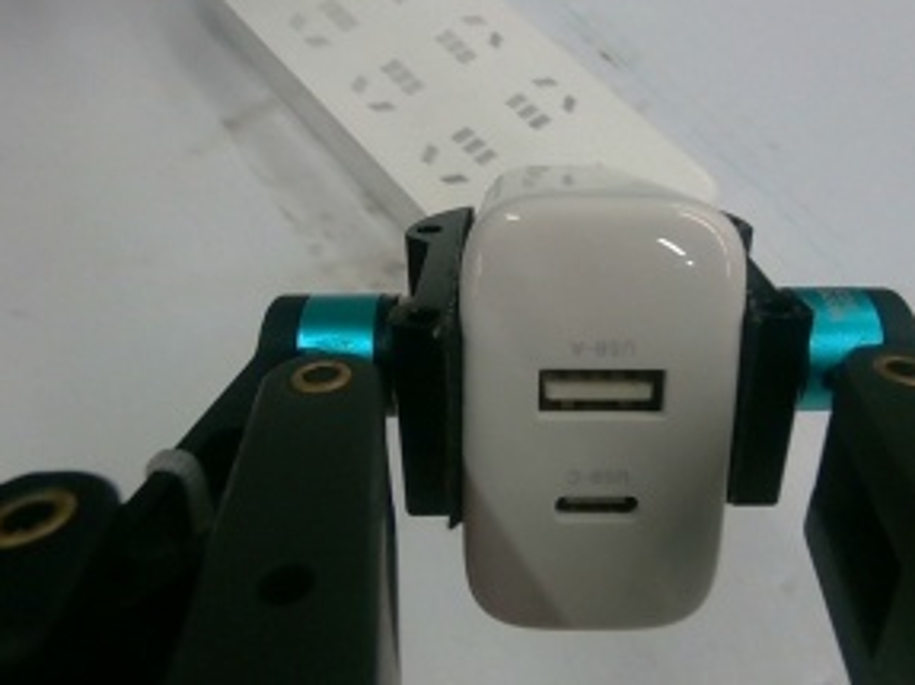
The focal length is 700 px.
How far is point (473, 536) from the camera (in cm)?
9.5
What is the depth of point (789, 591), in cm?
20.7
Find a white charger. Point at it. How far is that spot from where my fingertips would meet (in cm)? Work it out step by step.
Where the fingertips would meet: at (570, 342), depth ≈ 11.2 cm
White charger: at (604, 272), depth ≈ 8.4 cm
Ahead = object depth - fingertip depth = 8.4 - 11.2 = -2.8 cm
Right of the fingertips ≈ 0.2 cm
Down from the fingertips ≈ -1.0 cm
Total distance = √(ahead² + right² + down²) = √((-2.8)² + 0.2² + (-1.0)²) = 3.0 cm
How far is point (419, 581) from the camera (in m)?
0.20
